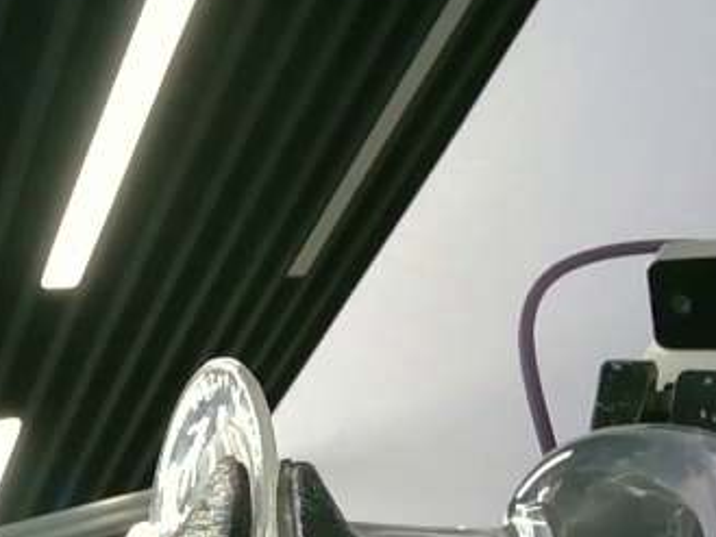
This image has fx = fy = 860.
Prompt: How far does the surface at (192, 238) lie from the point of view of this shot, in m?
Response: 2.41 m

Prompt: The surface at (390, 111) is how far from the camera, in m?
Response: 2.60 m

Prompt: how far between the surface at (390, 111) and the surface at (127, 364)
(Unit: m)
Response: 1.10 m

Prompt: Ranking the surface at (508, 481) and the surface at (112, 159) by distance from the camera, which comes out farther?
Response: The surface at (112, 159)

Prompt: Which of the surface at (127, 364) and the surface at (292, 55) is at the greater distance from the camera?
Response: The surface at (127, 364)

